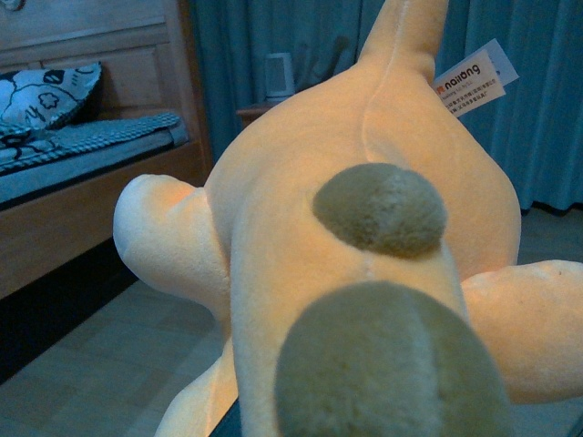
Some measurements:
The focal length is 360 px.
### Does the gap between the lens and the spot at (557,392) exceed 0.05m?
Yes

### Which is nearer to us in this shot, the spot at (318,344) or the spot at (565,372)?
spot at (318,344)

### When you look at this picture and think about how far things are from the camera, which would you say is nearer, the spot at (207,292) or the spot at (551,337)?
spot at (551,337)

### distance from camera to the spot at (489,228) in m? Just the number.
0.116

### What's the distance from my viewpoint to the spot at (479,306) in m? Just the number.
0.103

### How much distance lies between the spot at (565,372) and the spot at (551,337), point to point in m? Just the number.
0.010

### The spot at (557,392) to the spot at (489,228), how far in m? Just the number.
0.049

